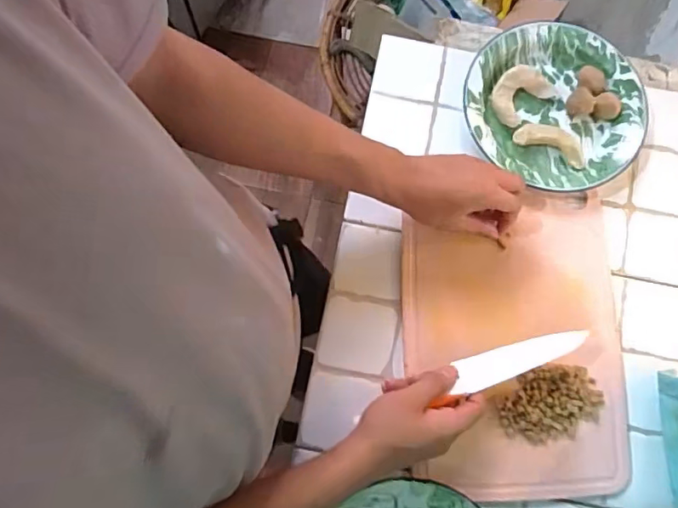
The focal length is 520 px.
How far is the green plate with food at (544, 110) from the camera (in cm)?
62.6
